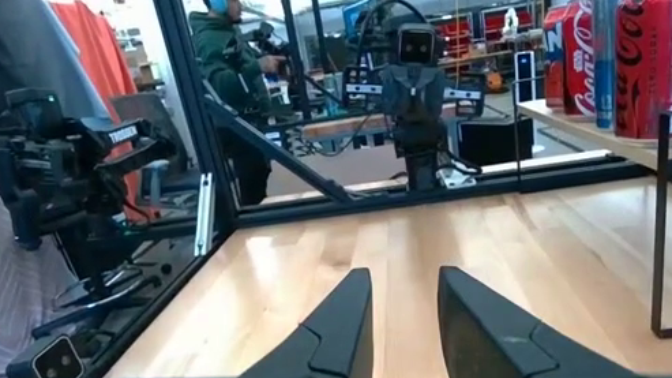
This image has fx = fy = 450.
[INFO] Own-frame vertical end effector shift toward the red can at (671,7): up
[INFO] tool tip to the red can at (671,7) along axis (centimetres): 23.5
[INFO] the red can at (671,7) left-right relation to gripper: right
